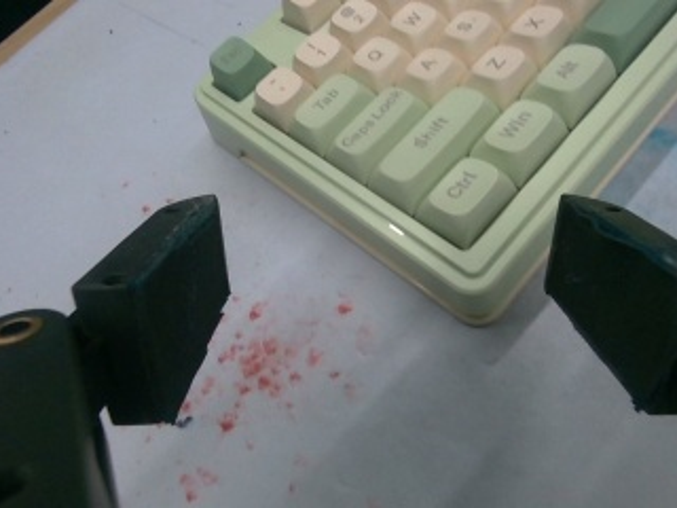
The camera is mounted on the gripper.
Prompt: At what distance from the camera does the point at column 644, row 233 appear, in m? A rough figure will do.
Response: That's 0.08 meters.

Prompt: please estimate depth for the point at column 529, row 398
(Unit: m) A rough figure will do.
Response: Its depth is about 0.12 meters.

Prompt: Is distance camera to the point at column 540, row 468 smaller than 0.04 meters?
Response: no

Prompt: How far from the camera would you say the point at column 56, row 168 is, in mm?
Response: About 246 millimeters.

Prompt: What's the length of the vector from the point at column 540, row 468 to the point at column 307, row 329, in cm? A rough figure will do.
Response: About 8 centimeters apart.

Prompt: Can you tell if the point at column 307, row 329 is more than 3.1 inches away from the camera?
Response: yes

